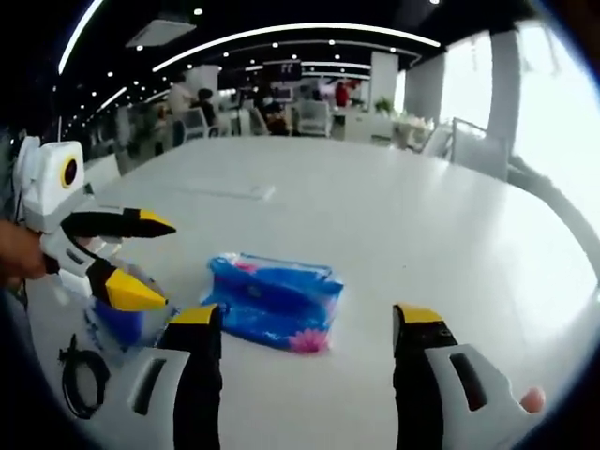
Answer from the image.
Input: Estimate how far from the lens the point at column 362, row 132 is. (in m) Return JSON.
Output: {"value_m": 2.611}
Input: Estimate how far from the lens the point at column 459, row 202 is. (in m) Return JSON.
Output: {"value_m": 0.404}
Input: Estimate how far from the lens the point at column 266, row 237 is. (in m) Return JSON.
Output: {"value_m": 0.289}
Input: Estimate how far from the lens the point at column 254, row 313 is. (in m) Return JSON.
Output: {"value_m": 0.172}
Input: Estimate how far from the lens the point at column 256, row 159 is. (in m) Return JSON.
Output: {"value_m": 0.599}
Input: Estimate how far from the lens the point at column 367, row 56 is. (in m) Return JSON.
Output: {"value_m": 3.558}
